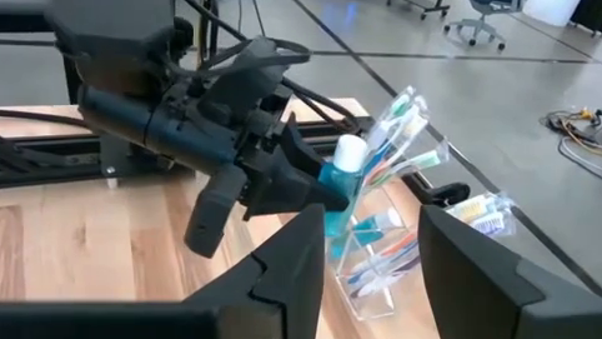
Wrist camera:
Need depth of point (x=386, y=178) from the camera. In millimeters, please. Approx. 483 mm.
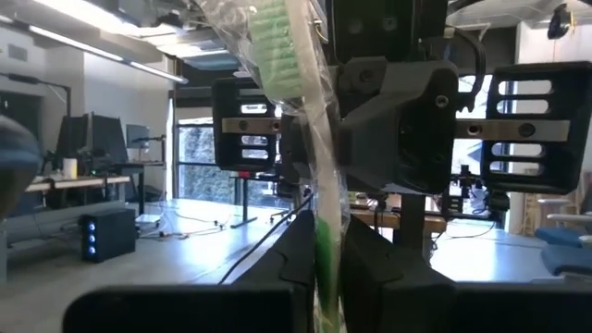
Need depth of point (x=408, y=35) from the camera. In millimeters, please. Approx. 162 mm.
